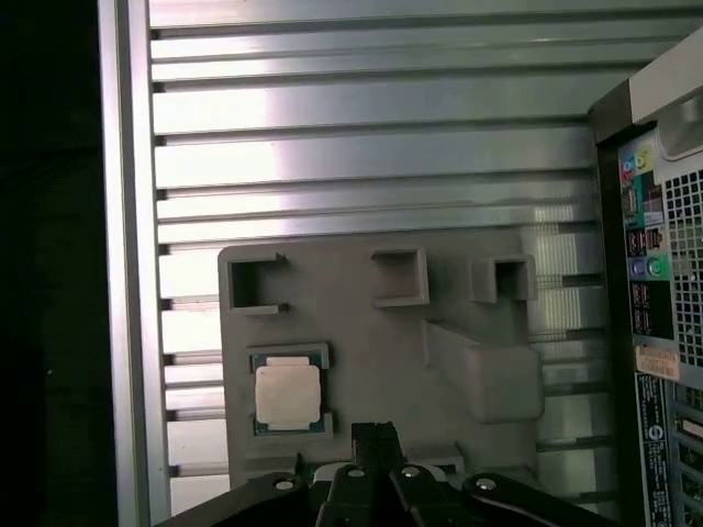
How far is pixel 431,294 from me, looking through this camera?
Options: 43.9 cm | 31.2 cm
Answer:
31.2 cm
Which is farther out, pixel 209,506 or pixel 649,147?
Options: pixel 649,147 | pixel 209,506
Answer:
pixel 649,147
Could you estimate how far pixel 571,74 is from the camera?
Options: 13.8 cm | 32.4 cm | 9.0 cm | 21.2 cm
Answer:
32.4 cm
Find the depth of pixel 526,203.
Options: 16.9 cm | 32.1 cm
Answer:
32.1 cm
